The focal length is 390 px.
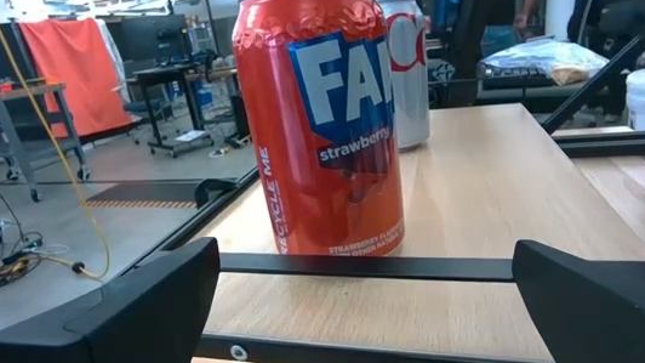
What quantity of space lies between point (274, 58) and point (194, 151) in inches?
188.85

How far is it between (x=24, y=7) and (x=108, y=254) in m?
4.160

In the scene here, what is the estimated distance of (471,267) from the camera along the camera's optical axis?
0.519 ft

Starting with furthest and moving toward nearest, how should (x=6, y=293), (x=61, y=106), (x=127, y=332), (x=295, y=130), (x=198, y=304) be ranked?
(x=61, y=106), (x=6, y=293), (x=295, y=130), (x=198, y=304), (x=127, y=332)

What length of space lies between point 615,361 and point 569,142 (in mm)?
781

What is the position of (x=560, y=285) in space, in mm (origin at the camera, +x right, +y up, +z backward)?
(54, -24, -86)

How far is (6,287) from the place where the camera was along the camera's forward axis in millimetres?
2461

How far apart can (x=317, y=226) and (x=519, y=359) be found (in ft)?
0.344

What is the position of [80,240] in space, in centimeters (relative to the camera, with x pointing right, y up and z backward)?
(-176.1, -43.3, -287.4)

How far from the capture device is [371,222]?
0.638 feet

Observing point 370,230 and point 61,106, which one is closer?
point 370,230

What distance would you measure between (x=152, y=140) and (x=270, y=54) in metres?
5.635

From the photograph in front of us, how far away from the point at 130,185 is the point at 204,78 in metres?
1.686

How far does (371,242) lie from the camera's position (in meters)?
0.196

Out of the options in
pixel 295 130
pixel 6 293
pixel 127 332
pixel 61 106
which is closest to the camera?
pixel 127 332

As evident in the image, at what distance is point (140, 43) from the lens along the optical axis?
4119 millimetres

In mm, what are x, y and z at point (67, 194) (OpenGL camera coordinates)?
(-2536, -133, -3930)

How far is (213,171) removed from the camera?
383.5cm

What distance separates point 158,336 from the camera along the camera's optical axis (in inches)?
2.99

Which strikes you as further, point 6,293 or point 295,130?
point 6,293

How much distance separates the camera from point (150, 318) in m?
0.073

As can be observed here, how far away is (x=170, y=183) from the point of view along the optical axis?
376.5cm
